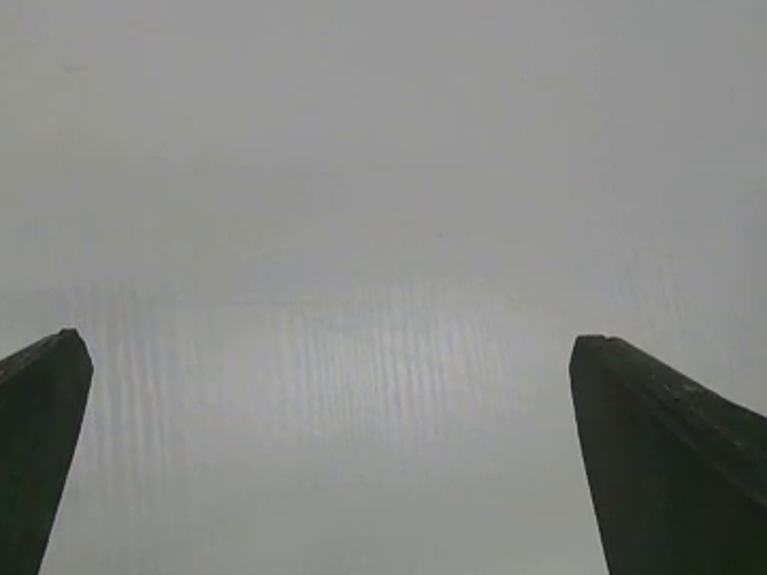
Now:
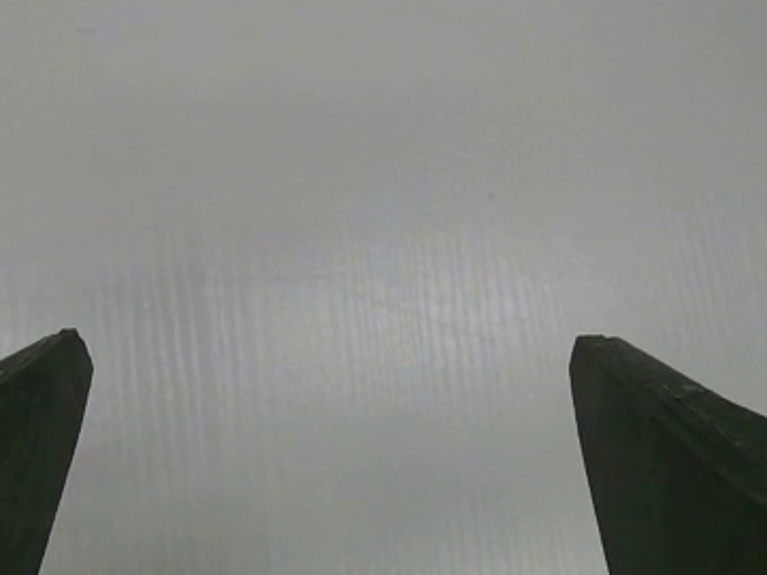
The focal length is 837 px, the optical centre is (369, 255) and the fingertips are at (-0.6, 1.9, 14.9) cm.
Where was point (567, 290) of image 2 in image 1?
[508, 323]
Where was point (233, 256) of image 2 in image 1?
[201, 282]
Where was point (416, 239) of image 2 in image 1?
[372, 271]
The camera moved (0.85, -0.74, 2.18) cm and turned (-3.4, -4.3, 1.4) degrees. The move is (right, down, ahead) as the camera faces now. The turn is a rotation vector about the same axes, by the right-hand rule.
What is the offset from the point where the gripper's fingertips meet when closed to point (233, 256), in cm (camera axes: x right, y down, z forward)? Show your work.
In image 1: (201, 282)
Lens distortion: small
With the camera's turn undone = (201, 282) rotated by (3.4, 4.3, -1.4) degrees = (266, 236)
Parallax in x = 266 - 233 = 33 px
Pixels from centre = 266 - 369 = -103 px
Depth = (focal length * move right - pixels from centre * move ahead) / parallax = (837 * 0.85 - (-103) * 2.18) / 33 = (711.45 - (-224.54)) / 33 = 935.99 / 33 = 28.4 cm
Right of the camera = (x - centre x) * depth / focal length = (233 - 369) * 28.4 / 837 = -4.6 cm
Down from the camera = (y - centre y) * depth / focal length = (256 - 255) * 28.4 / 837 = 0.0 cm
From the fingertips = (right, down, depth) - fingertips = (-4.6, 0.0, 28.4) - (-0.6, 1.9, 14.9) = (-4.0, -1.9, 13.5) cm
Is that point where the fingertips would close? no
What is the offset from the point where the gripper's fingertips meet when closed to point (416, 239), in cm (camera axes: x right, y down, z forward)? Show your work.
In image 1: (372, 271)
Lens distortion: small
With the camera's turn undone = (372, 271) rotated by (3.4, 4.3, -1.4) degrees = (435, 220)
Parallax in x = 435 - 416 = 19 px
Pixels from centre = 435 - 369 = 66 px
Depth = (focal length * move right - pixels from centre * move ahead) / parallax = (837 * 0.85 - 66 * 2.18) / 19 = (711.45 - 143.88) / 19 = 567.57 / 19 = 29.9 cm
Right of the camera = (x - centre x) * depth / focal length = (416 - 369) * 29.9 / 837 = 1.7 cm
Down from the camera = (y - centre y) * depth / focal length = (239 - 255) * 29.9 / 837 = -0.6 cm
From the fingertips = (right, down, depth) - fingertips = (1.7, -0.6, 29.9) - (-0.6, 1.9, 14.9) = (2.3, -2.5, 15.0) cm
Is that point where the fingertips would close? no
